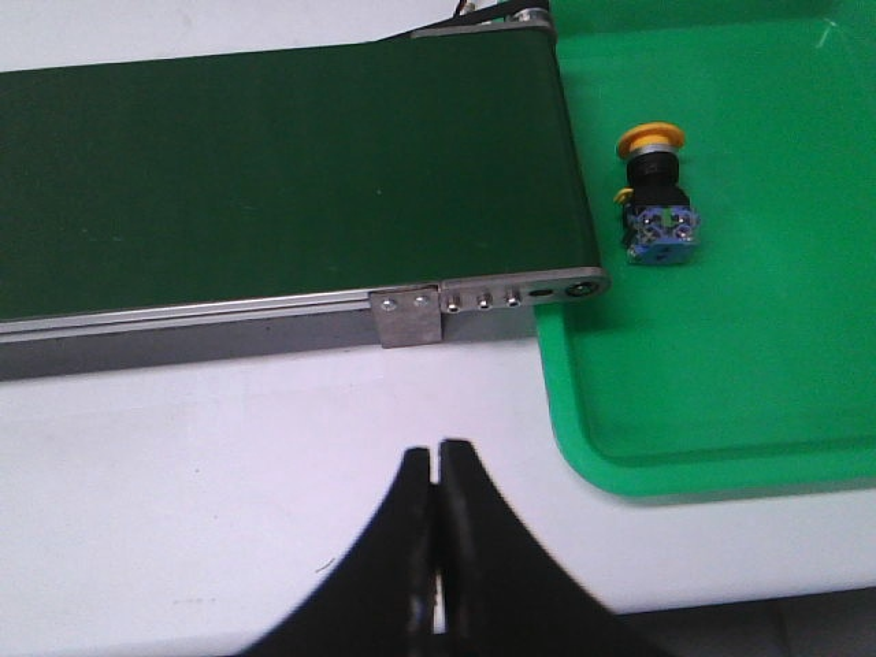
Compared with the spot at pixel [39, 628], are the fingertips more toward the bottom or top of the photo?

top

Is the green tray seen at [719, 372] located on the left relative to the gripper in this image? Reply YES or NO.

NO

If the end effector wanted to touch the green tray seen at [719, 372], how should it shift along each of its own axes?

right: 0.148 m, then down: 0.086 m, then forward: 0.230 m

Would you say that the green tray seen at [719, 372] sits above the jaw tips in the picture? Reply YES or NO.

YES

